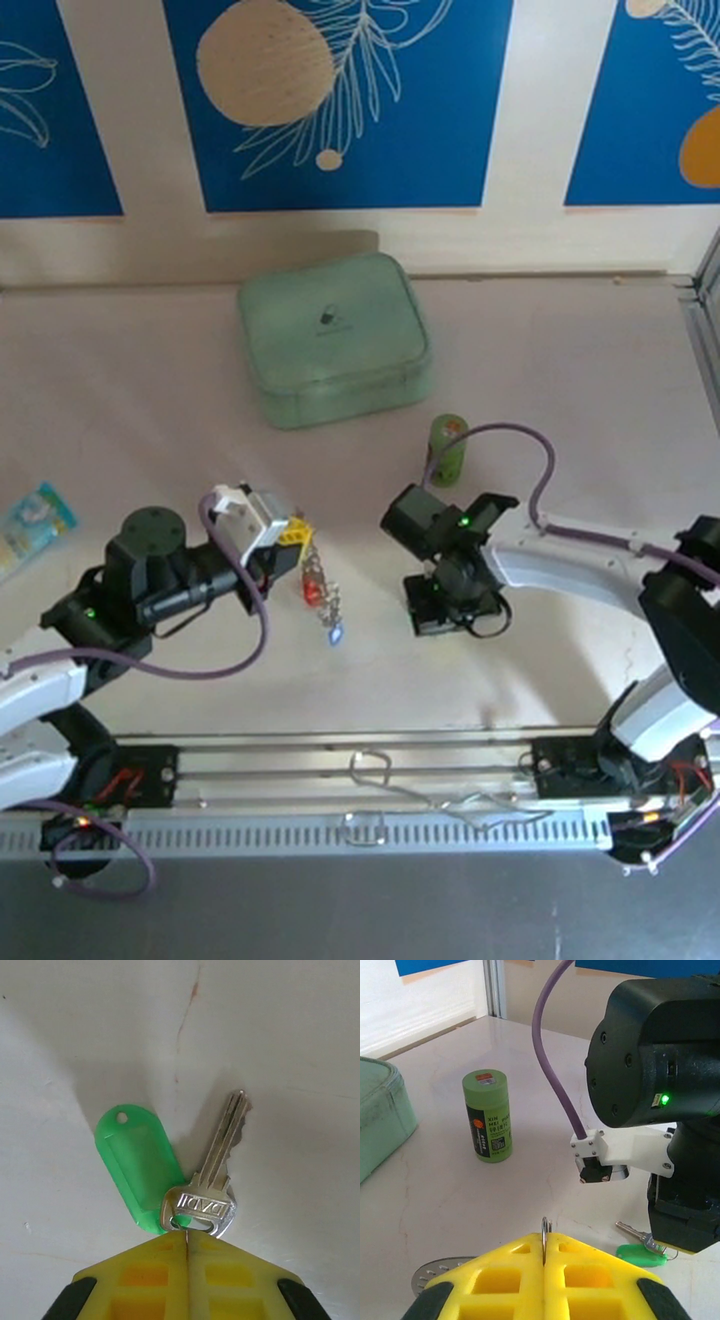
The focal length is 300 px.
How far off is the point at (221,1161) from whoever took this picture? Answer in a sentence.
The point at (221,1161) sits about 3.6 inches away.
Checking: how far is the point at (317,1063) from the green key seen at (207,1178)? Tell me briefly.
Around 1.8 inches, point to point.
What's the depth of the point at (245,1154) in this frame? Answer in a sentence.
The camera is 3.5 inches from the point at (245,1154).
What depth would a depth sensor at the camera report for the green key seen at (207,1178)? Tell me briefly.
About 3.7 inches from the camera.
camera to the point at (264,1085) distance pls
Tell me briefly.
Roughly 3.2 inches from the viewpoint.
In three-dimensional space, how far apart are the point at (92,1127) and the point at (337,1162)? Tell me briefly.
Approximately 3.0 inches.
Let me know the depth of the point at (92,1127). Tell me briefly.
Somewhere near 3.6 inches.
